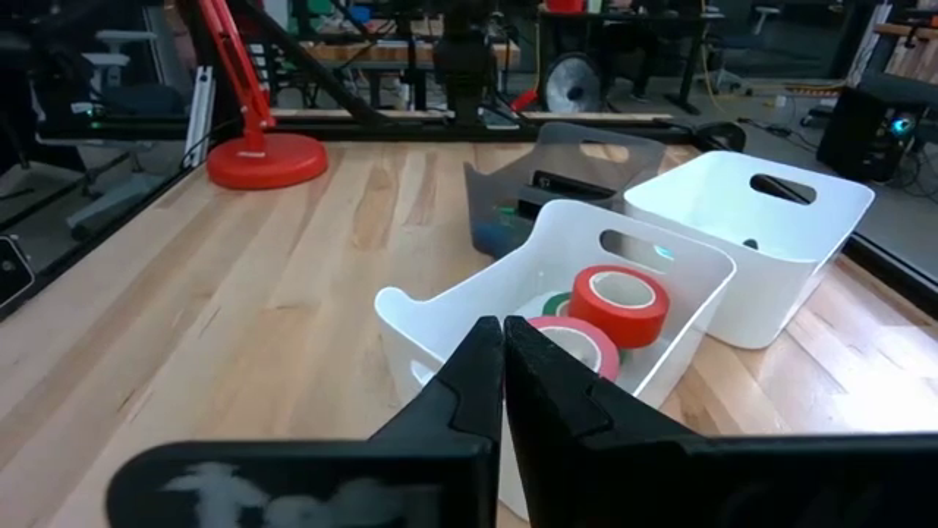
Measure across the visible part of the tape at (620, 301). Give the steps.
Physical span ≈ 5.5 cm
Edges: (573, 292), (664, 320)
Apparent span = √((664 - 573)² + (320 - 292)²) = 95 px
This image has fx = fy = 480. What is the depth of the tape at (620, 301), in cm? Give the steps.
Distance = focal length · physical span / apparent span = 480 · 5.5 / 95 = 27.8 cm
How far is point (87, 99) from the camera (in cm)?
72.2
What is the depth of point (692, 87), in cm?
419.1
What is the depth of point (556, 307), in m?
0.341
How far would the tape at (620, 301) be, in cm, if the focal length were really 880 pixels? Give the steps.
Distance = focal length · physical span / apparent span = 880 · 5.5 / 95 = 50.9 cm
